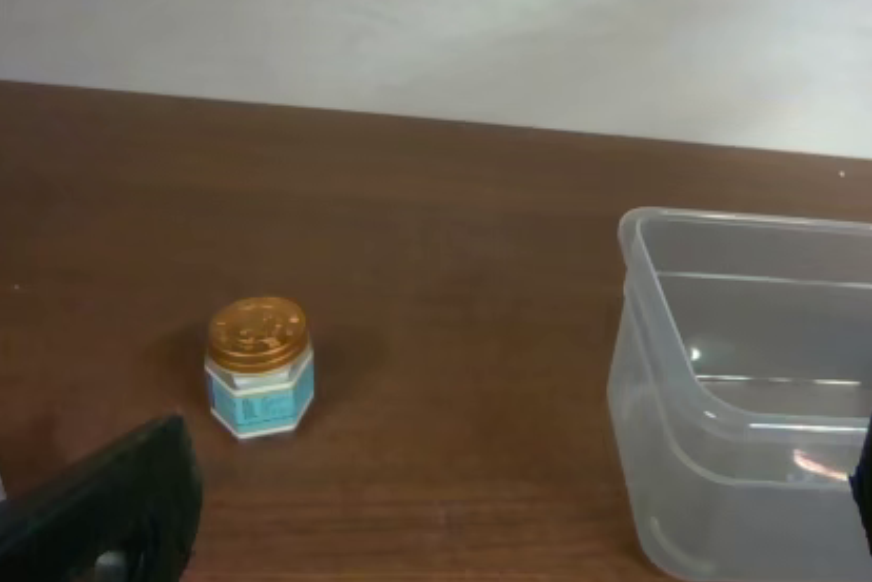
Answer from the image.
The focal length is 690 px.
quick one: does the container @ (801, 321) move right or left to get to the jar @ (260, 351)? left
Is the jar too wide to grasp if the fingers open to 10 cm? No
